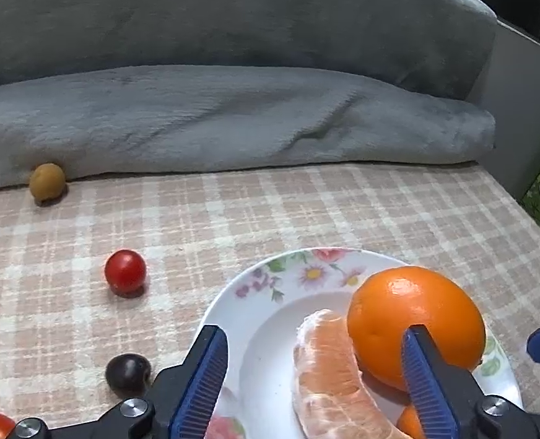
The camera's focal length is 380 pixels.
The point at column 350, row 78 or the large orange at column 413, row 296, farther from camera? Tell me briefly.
The point at column 350, row 78 lies farther out.
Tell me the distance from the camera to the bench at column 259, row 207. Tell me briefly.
296 mm, roughly.
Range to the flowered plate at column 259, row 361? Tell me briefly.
It's roughly 185 mm from the lens.
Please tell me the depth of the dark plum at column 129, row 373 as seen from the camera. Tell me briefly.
I'd estimate 163 mm.
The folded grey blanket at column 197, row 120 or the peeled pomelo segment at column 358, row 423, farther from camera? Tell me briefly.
The folded grey blanket is the farther one.
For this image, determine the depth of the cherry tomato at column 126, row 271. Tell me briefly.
Maybe 206 mm.
